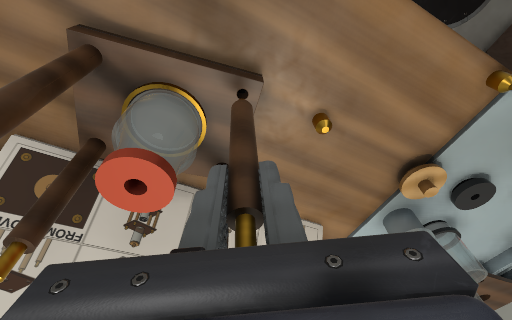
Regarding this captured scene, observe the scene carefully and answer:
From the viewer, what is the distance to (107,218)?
29.9cm

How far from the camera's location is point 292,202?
0.382ft

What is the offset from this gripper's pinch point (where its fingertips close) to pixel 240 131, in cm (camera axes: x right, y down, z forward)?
(-0.3, -3.0, 1.7)

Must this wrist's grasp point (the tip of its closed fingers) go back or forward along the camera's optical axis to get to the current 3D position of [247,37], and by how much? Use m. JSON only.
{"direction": "forward", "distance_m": 0.086}

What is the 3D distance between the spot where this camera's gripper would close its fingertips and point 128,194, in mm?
92

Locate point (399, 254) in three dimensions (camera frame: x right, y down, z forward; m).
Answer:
(0.038, 0.025, 0.068)

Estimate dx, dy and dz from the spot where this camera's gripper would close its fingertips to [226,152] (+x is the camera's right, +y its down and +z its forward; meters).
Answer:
(-0.026, -0.019, 0.132)

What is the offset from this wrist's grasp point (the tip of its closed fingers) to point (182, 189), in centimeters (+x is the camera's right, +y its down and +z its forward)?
(-9.0, 2.8, 18.2)

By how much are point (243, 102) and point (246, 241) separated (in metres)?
0.135

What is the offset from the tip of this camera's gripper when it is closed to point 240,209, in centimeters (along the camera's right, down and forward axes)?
(0.0, 1.3, -3.9)

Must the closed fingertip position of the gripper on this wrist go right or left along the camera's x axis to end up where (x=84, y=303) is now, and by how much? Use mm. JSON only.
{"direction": "left", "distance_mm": 34}

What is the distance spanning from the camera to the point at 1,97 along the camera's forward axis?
13.5cm

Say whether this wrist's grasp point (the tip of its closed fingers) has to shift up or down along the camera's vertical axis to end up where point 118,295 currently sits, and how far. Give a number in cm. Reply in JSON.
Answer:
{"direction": "down", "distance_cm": 2.2}

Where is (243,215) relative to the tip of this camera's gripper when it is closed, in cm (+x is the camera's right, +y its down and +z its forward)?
(0.1, 1.6, -3.8)

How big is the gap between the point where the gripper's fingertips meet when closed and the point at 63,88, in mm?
137

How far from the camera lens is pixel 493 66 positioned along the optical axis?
0.923ft

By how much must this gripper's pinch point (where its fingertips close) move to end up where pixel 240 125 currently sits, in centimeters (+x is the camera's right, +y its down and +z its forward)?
(-0.4, -3.5, 2.4)

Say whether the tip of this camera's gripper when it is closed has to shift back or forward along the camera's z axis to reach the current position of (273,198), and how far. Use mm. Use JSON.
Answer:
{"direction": "back", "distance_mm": 44}

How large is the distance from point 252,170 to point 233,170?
0.011 m
